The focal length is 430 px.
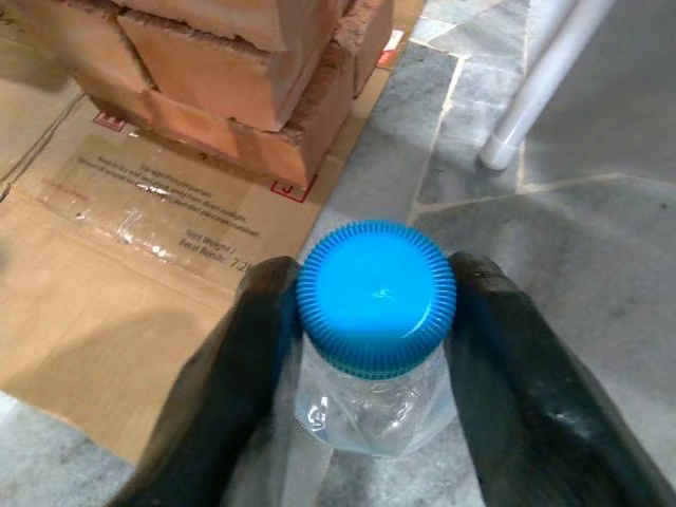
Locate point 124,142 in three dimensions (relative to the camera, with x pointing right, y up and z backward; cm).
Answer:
(-17.4, 8.9, -35.3)

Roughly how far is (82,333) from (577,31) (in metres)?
0.39

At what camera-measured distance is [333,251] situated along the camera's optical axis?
0.09 meters

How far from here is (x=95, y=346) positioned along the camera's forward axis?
28.5cm

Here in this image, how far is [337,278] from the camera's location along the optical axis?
8.2cm

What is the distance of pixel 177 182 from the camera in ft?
1.11

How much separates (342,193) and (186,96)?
5.25 inches

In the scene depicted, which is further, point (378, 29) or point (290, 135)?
point (378, 29)

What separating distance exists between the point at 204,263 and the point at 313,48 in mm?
170

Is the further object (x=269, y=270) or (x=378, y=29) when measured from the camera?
(x=378, y=29)

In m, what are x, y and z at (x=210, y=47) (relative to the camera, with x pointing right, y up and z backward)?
(-0.069, 0.114, -0.239)

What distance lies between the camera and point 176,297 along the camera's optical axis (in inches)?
11.80

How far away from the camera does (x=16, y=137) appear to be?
0.36 metres

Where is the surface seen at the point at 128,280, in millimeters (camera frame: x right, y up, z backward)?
(-147, -22, -305)

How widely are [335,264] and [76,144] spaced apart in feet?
1.17

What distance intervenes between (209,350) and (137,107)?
31.5 cm

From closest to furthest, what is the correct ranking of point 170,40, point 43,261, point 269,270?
point 269,270
point 170,40
point 43,261

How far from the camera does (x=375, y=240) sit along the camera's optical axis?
0.09 meters

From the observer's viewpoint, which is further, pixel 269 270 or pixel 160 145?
pixel 160 145

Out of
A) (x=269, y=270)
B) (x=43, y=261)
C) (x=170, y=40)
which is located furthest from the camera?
(x=43, y=261)

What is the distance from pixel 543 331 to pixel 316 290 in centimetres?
3.9

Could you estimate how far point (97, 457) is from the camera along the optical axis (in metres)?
0.26

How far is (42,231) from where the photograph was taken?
32.2 cm
